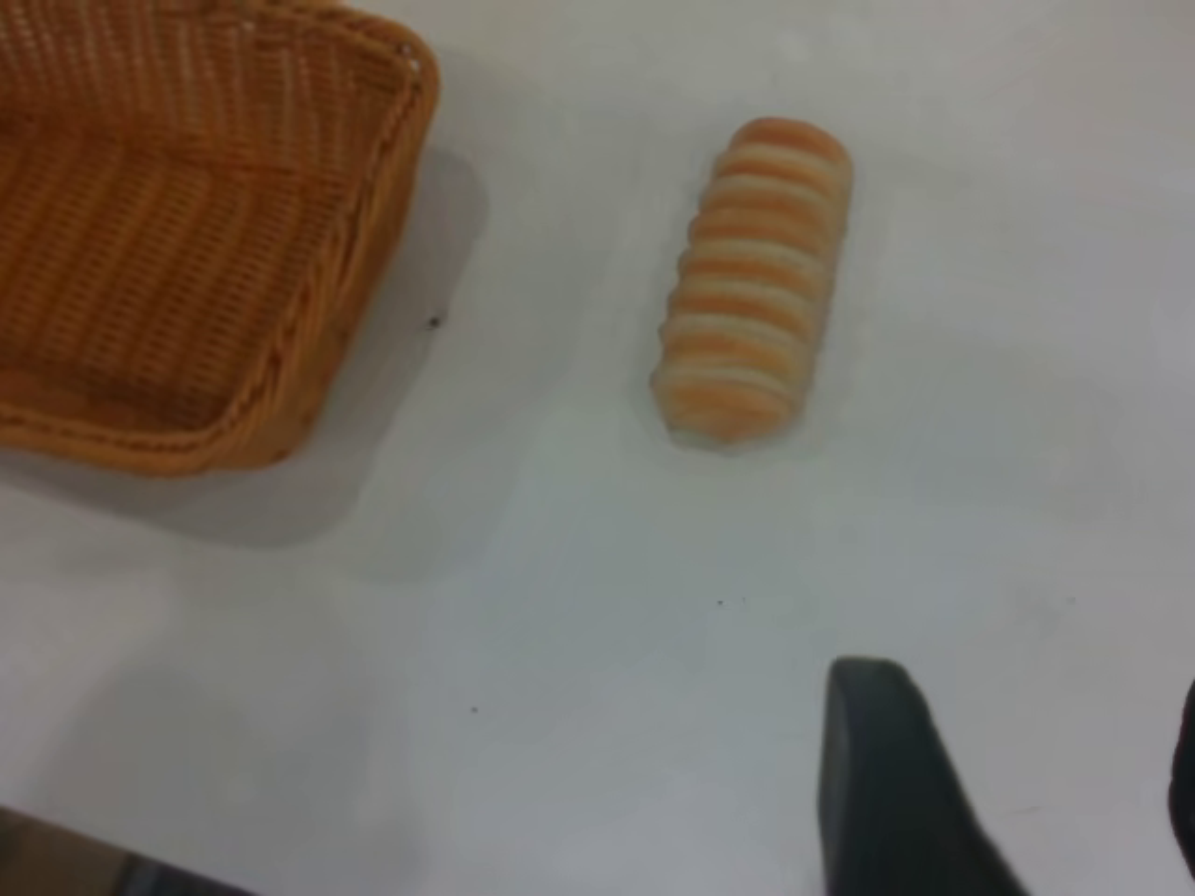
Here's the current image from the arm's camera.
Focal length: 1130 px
Need to know how long the bread at [755, 280] is before moving on.
(1) 5.6 in
(2) 2.9 in
(3) 10.8 in
Answer:
1
I'm wondering whether the bread at [755, 280] is less wide than 4 in.
(1) Yes
(2) No
Answer:
1
